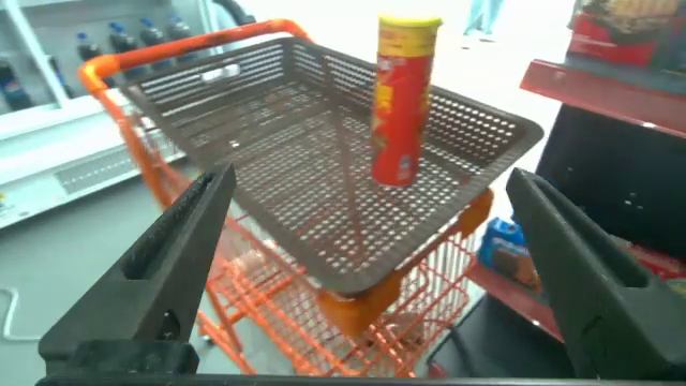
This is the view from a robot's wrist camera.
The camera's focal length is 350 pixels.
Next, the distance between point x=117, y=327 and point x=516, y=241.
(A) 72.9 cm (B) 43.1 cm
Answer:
(A) 72.9 cm
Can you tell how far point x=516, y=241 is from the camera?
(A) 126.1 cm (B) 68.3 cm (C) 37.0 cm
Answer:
(B) 68.3 cm
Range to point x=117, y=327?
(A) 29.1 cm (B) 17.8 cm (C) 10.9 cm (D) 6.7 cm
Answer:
(D) 6.7 cm
